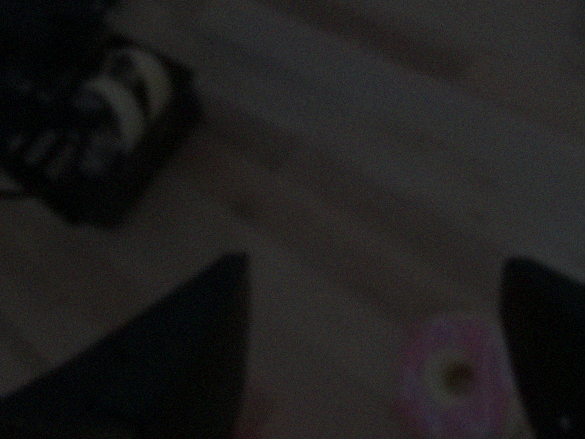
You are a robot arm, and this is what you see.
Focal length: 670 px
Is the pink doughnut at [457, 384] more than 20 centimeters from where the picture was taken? Yes.
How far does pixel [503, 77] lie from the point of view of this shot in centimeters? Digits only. 49.9
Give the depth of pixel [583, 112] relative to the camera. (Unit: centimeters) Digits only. 46.6
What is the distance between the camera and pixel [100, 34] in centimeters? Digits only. 67.6
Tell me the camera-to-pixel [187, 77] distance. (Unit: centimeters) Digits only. 54.4
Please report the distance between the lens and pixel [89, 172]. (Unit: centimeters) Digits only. 54.8
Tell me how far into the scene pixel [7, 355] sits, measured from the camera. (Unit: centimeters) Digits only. 56.2
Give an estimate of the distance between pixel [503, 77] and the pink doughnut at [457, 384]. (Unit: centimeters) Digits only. 23.3
